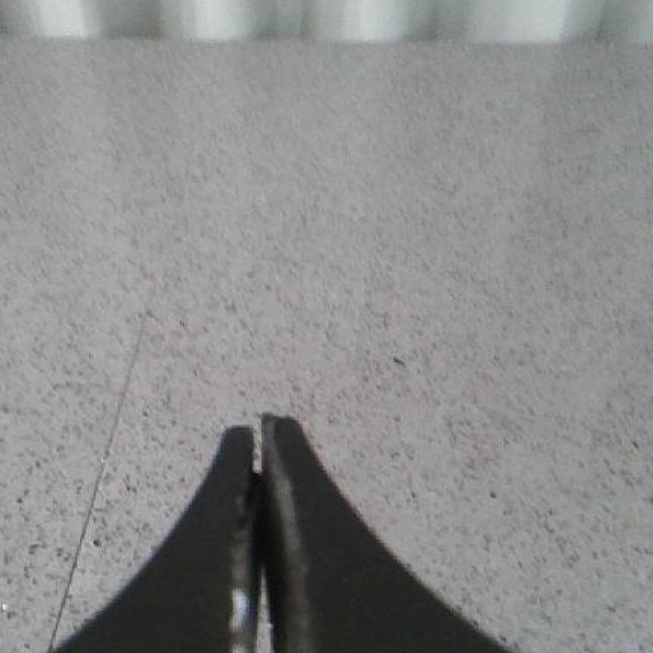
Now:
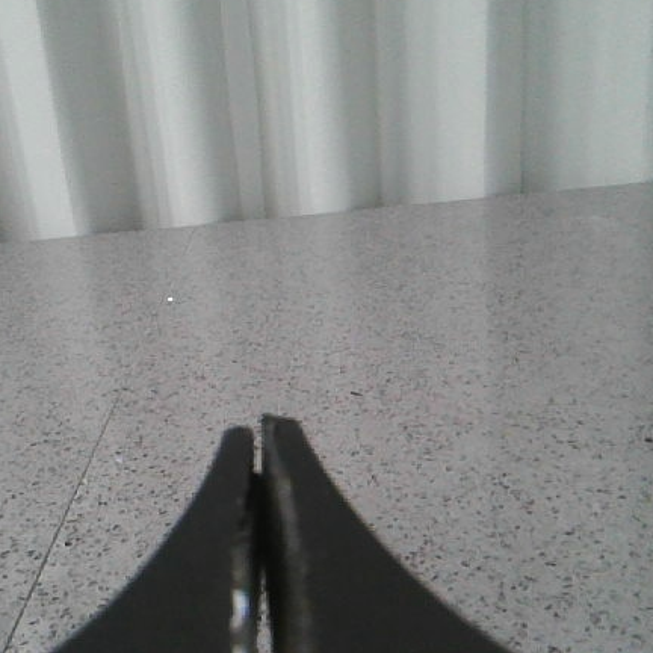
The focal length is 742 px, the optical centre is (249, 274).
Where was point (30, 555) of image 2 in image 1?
[60, 554]
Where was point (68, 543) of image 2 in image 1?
[97, 542]
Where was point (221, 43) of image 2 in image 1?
out of view
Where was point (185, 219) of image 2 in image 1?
[210, 27]
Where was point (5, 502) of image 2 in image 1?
[30, 471]
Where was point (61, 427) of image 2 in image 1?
[83, 364]
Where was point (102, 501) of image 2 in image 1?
[130, 485]
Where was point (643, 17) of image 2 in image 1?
out of view
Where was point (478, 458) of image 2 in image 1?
[524, 484]
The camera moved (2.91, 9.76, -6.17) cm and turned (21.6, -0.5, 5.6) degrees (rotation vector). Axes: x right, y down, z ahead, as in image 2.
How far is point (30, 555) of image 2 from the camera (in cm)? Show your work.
In image 1: (60, 554)
Lens distortion: small
With the camera's turn undone = (60, 554) rotated by (-21.6, 0.5, -5.6) degrees = (69, 971)
Disparity in y = 971 - 555 = 416 px
Pixels from centre = 971 - 274 = 697 px
Depth = (focal length * move down - pixels from centre * move ahead) / disparity = (742 * 9.76 - 697 * (-6.17)) / 416 = (7241.92 - (-4300.49)) / 416 = 11542.41 / 416 = 27.7 cm
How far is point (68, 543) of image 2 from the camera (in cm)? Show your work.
In image 1: (97, 542)
Lens distortion: small
With the camera's turn undone = (97, 542) rotated by (-21.6, 0.5, -5.6) degrees = (115, 947)
Disparity in y = 947 - 543 = 404 px
Pixels from centre = 947 - 274 = 673 px
Depth = (focal length * move down - pixels from centre * move ahead) / disparity = (742 * 9.76 - 673 * (-6.17)) / 404 = (7241.92 - (-4152.41)) / 404 = 11394.33 / 404 = 28.2 cm
